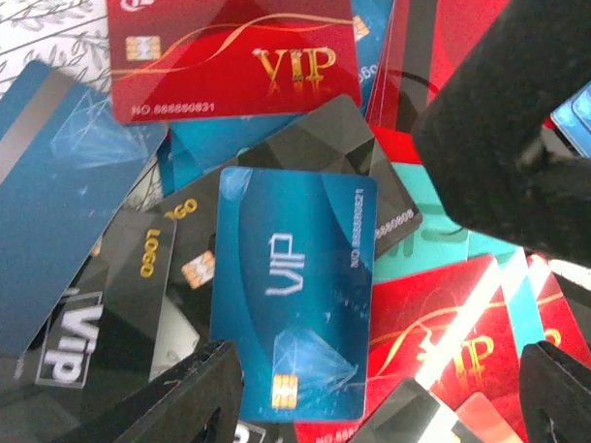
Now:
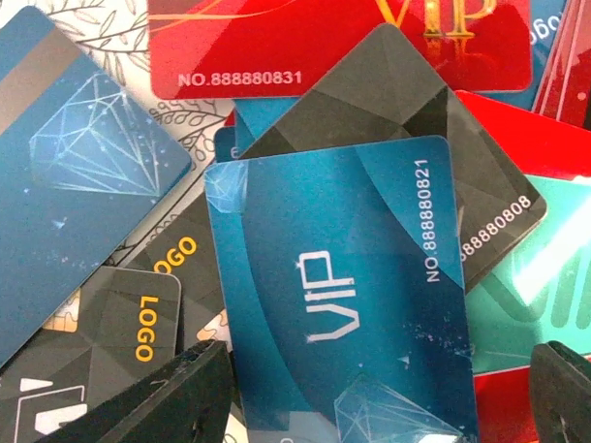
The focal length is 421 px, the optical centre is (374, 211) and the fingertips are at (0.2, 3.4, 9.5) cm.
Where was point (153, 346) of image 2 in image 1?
[154, 265]
